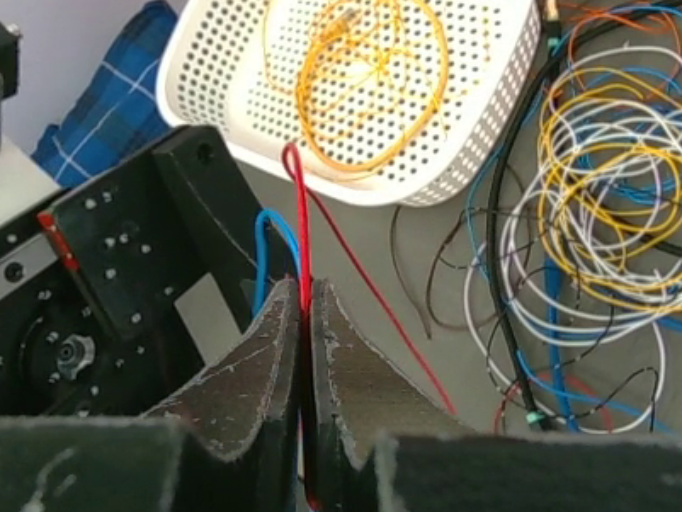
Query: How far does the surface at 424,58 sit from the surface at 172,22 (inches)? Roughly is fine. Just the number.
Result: 13
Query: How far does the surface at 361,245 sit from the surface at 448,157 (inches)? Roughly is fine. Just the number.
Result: 6
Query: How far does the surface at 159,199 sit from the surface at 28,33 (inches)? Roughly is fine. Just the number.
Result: 25
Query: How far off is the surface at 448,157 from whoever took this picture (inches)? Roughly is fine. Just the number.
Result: 17
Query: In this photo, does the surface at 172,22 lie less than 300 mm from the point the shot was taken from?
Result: Nope
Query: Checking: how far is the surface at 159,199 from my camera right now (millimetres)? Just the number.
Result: 214
